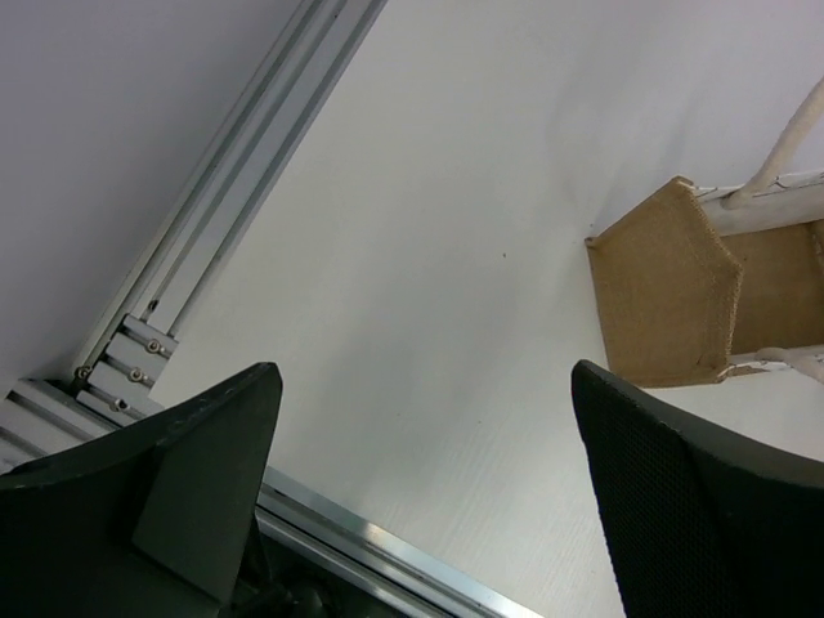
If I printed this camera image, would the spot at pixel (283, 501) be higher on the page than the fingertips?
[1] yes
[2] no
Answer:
2
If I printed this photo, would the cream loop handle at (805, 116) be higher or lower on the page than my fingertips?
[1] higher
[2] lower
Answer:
1
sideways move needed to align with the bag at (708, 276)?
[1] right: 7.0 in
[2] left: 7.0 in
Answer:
1
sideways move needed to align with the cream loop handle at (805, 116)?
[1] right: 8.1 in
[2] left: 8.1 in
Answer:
1
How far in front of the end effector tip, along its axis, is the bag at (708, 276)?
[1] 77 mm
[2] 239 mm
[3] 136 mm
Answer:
3
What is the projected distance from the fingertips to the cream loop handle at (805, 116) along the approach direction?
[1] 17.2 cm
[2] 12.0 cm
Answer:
1
